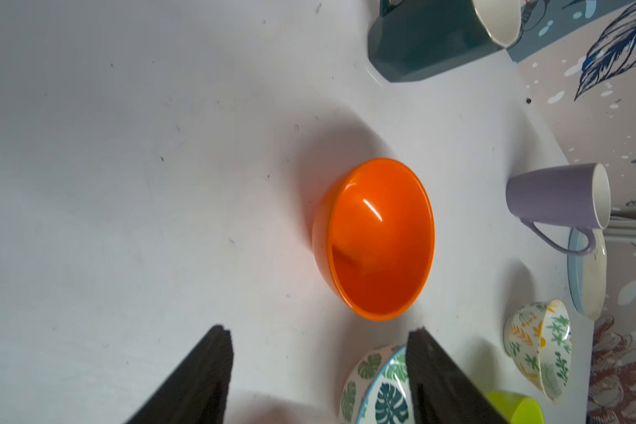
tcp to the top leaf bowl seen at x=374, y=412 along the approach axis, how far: Approx. 2.9 in.
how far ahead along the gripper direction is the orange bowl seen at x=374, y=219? Approx. 5.9 in.
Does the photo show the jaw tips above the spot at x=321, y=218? No.
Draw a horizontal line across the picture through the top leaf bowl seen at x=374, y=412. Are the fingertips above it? Yes.
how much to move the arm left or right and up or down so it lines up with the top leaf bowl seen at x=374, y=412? Right by 1.9 in, down by 7.8 in.
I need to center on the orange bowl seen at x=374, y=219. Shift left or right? Right.
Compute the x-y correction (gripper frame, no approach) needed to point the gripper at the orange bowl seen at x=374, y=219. Right by 1.9 in, down by 2.2 in.
